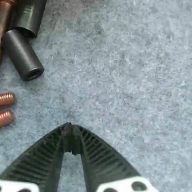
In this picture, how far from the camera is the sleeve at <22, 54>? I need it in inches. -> Estimated at 5.3 inches.
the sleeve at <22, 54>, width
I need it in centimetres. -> Around 1.7 centimetres, I'd say.
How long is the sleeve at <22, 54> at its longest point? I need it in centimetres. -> Somewhere around 4.0 centimetres.
